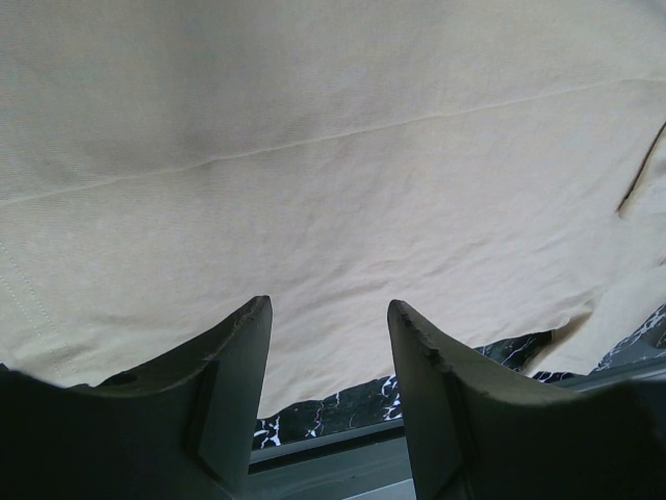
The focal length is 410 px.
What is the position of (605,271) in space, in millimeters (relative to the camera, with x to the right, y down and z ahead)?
(244, 16, 363)

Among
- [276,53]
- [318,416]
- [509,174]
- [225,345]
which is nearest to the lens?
[225,345]

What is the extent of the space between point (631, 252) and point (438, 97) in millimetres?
282

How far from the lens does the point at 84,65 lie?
5.42 inches

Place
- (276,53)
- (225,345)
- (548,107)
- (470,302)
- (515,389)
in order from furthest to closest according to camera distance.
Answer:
(470,302) → (548,107) → (276,53) → (225,345) → (515,389)

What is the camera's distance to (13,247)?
16.7 cm

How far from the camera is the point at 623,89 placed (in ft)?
0.76

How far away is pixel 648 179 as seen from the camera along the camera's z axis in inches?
11.59

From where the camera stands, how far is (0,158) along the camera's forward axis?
0.15 meters

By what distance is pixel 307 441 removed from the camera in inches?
14.56

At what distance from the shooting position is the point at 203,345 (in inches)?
3.73

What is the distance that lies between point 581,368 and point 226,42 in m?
0.54

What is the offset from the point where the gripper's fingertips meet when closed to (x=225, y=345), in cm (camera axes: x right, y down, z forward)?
(-2.4, 0.2, -5.4)

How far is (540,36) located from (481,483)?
8.01 inches

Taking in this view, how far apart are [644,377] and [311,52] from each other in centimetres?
73.9

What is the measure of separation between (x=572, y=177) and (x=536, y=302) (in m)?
0.13

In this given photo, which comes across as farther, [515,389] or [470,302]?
[470,302]

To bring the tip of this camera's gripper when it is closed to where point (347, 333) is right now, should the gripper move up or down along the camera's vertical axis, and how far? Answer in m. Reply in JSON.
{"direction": "down", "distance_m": 0.037}

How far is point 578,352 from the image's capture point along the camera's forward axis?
18.32 inches

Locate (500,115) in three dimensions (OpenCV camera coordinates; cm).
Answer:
(8.7, -7.3, 21.2)

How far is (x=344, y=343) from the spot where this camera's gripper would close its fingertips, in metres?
0.15

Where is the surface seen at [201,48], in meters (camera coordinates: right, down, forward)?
(-0.049, -0.075, 0.147)

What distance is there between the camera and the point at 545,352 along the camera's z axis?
1.343 feet

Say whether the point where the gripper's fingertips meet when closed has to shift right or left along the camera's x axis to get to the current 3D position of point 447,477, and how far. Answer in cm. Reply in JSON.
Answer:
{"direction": "right", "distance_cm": 2.3}

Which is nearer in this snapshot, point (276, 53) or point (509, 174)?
point (276, 53)

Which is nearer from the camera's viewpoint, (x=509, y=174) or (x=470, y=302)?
(x=509, y=174)

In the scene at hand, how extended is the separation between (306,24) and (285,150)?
0.169 feet
